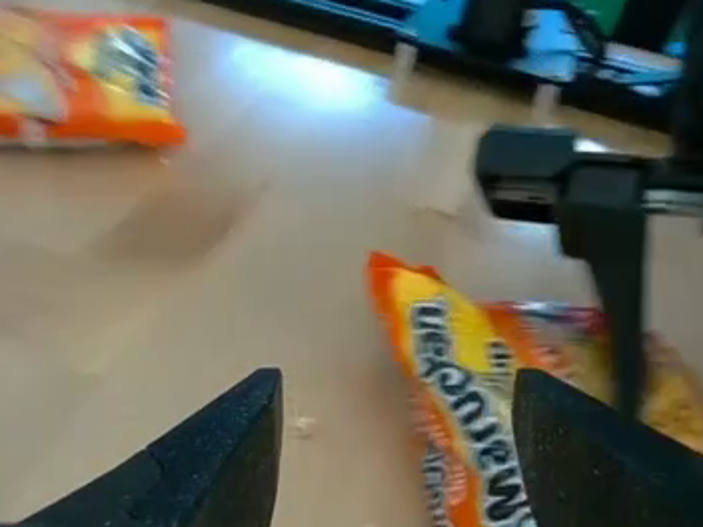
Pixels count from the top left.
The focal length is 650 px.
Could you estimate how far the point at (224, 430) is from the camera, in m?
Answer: approximately 0.079 metres
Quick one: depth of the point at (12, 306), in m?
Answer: approximately 0.246 metres
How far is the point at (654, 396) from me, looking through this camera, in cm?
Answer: approximately 22.1 centimetres
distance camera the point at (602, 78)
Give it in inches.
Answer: approximately 18.6 inches
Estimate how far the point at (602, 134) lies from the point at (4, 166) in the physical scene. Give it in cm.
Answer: approximately 37.3 centimetres
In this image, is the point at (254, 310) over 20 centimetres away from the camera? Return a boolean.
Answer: true
